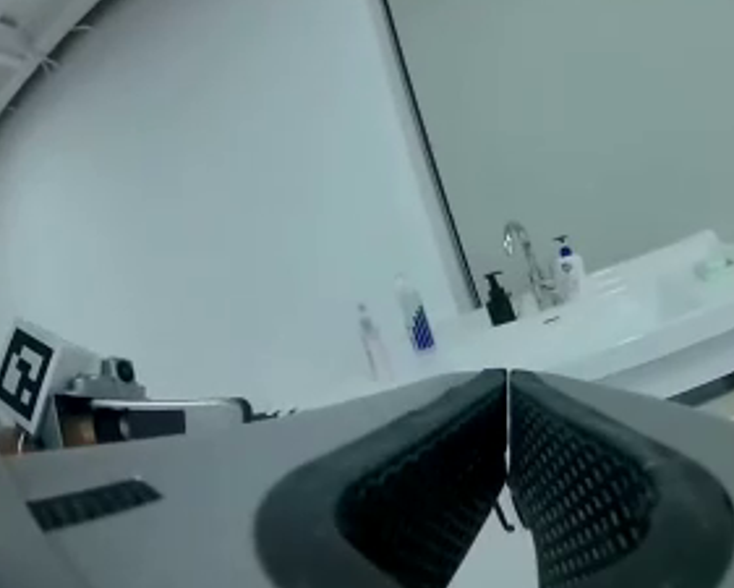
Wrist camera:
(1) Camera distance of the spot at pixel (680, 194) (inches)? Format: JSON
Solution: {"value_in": 37}
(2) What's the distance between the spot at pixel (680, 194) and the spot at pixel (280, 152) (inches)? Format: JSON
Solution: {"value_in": 53}
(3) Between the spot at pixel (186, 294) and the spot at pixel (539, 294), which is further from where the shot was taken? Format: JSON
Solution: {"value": "spot at pixel (186, 294)"}
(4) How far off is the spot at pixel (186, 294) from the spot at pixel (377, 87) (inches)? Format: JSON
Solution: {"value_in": 44}
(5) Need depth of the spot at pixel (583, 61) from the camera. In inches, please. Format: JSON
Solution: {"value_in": 38}
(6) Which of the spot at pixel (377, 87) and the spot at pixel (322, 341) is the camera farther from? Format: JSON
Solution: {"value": "spot at pixel (322, 341)"}
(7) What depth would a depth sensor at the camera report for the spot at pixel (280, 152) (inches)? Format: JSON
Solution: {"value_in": 52}
